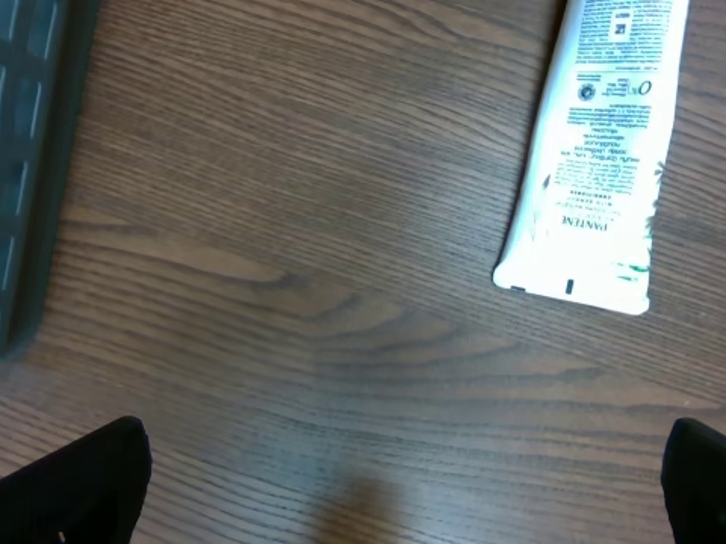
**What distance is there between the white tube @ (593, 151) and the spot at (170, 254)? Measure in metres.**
0.228 metres

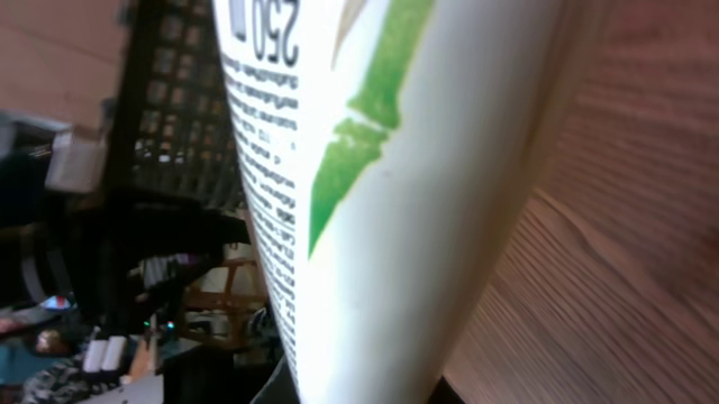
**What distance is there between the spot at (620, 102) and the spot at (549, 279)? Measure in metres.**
0.126 metres

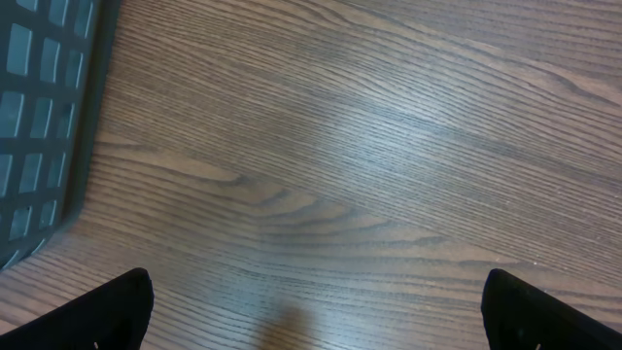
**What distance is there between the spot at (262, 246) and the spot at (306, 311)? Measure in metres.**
0.070 metres

